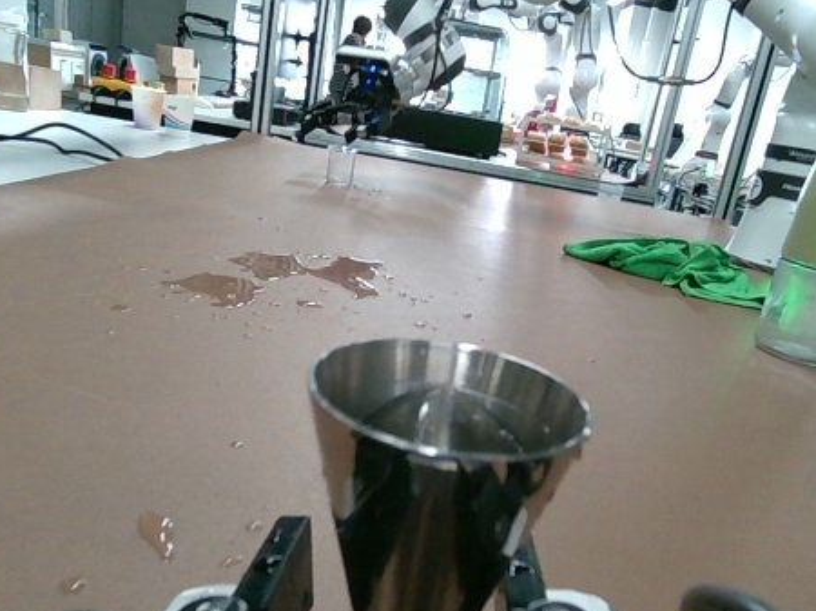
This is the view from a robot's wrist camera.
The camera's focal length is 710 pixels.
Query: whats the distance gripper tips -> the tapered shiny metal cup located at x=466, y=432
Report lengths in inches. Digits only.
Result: 2.2
